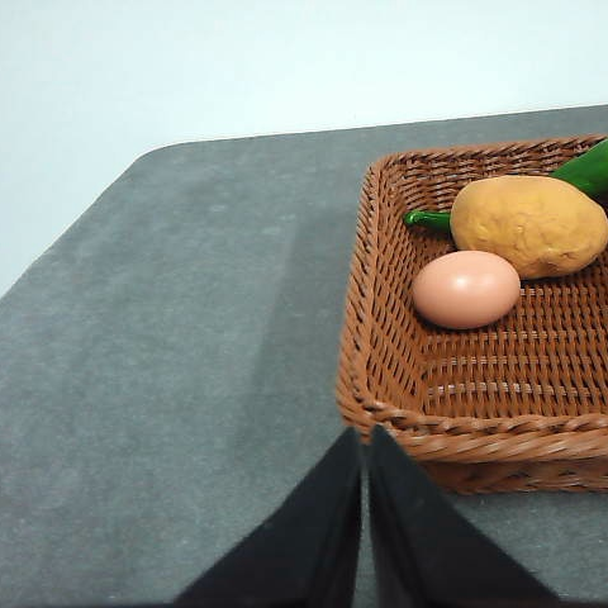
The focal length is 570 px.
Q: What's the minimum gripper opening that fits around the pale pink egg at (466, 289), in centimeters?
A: around 5.8 centimeters
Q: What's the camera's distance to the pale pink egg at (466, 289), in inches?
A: around 11.9 inches
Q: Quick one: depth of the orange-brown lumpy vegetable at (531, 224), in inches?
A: around 12.8 inches
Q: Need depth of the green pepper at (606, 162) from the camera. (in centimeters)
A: around 36.8 centimeters
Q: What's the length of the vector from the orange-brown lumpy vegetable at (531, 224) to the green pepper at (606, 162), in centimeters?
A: around 8.6 centimeters
